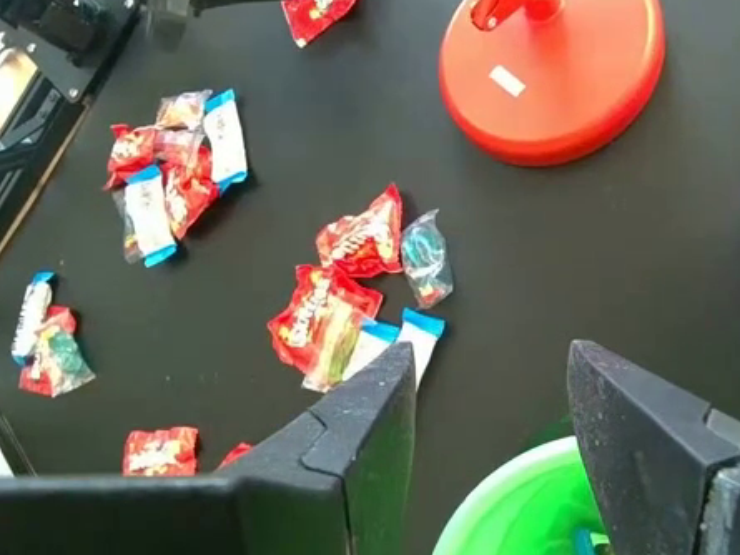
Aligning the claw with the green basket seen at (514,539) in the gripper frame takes 0.021 m to the right and 0.160 m down.
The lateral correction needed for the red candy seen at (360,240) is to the left.
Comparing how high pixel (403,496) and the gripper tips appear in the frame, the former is lower.
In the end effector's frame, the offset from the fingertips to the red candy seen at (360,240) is 0.075 m to the left, 0.058 m down and 0.273 m forward.
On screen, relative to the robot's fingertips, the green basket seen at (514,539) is lower.
